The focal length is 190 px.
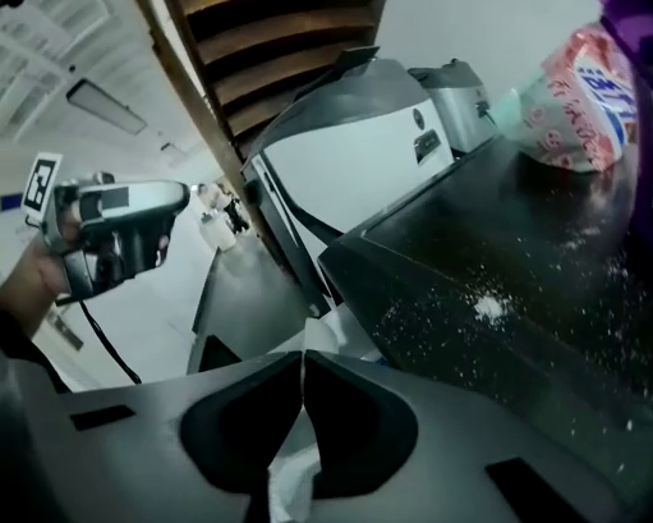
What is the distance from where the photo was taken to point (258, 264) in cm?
260.0

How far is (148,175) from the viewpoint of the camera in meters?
2.24

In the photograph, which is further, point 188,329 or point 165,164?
point 165,164

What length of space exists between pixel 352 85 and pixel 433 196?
295 millimetres

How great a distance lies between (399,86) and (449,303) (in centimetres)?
49.1

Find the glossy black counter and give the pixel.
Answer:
(536, 265)

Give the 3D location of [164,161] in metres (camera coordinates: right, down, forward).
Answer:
(-3.127, -1.972, 2.736)

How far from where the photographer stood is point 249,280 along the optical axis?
231.9 centimetres

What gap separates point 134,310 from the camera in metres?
1.22

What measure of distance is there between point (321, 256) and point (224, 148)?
1.42 metres

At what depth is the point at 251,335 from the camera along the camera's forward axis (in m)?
1.53

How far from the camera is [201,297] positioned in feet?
8.06

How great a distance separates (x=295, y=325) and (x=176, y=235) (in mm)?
2661

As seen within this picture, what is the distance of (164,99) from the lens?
1.47m

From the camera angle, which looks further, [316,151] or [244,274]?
[244,274]

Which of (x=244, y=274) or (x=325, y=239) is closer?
(x=325, y=239)

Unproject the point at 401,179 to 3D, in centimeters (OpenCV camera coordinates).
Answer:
(16.4, -17.3, 38.7)

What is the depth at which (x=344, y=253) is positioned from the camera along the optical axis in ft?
0.63
